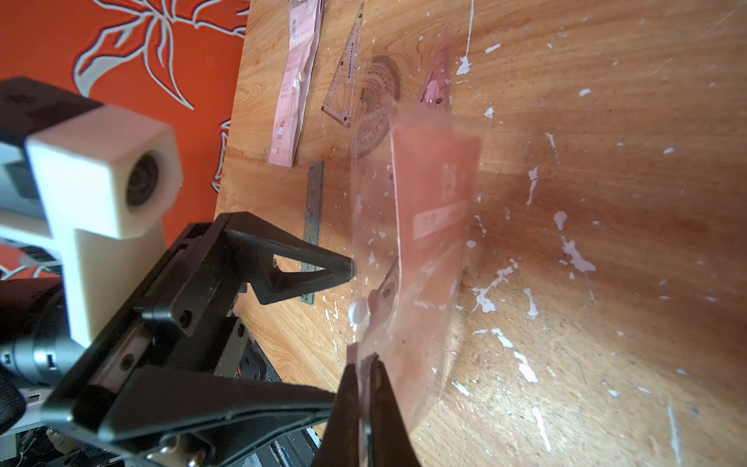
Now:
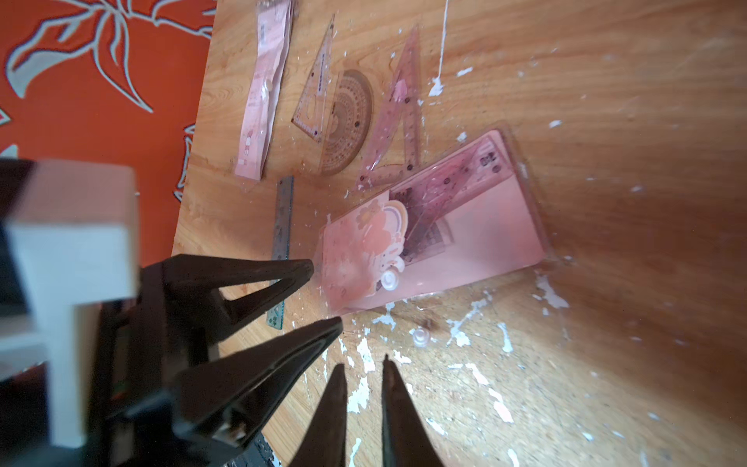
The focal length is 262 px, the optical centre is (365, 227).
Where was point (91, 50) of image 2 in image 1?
[142, 54]
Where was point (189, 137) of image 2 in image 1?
[225, 131]
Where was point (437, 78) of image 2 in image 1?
[464, 57]
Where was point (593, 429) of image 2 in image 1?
[618, 385]
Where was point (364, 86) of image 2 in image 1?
[392, 70]
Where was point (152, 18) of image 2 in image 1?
[192, 21]
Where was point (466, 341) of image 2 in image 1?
[491, 307]
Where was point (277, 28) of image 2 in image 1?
[308, 22]
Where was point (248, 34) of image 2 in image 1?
[280, 29]
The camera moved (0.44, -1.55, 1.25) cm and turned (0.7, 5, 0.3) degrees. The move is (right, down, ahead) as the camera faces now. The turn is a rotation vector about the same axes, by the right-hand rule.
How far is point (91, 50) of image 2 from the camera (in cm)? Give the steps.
In image 1: (142, 54)
Lens distortion: small, but non-square pixels can throw off triangulation
Depth ≈ 46.5 cm
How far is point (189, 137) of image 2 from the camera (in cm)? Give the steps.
In image 1: (225, 131)
Lens distortion: small
With the camera's turn undone = (225, 131) rotated by (-0.7, -5, -0.3) degrees = (194, 130)
Disparity in y = 130 - 137 = -7 px, too small to triangulate
Depth ≈ 59.4 cm
